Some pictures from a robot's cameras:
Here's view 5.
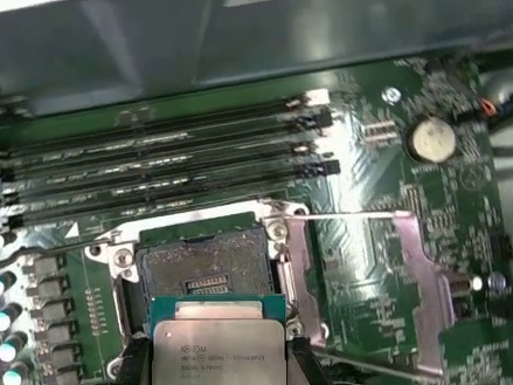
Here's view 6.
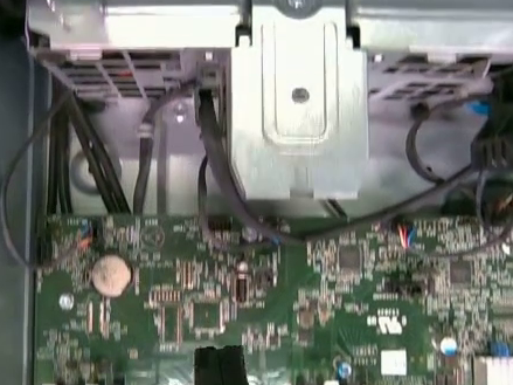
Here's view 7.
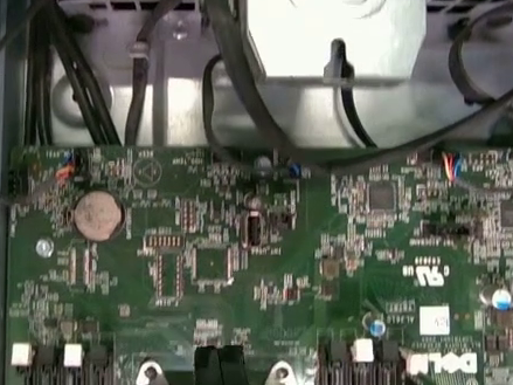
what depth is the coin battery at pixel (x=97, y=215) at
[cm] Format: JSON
{"result_cm": 19.6}
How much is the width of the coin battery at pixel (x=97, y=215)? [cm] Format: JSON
{"result_cm": 2.1}
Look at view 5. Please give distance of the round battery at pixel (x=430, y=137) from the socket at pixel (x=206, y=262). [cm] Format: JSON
{"result_cm": 11.7}
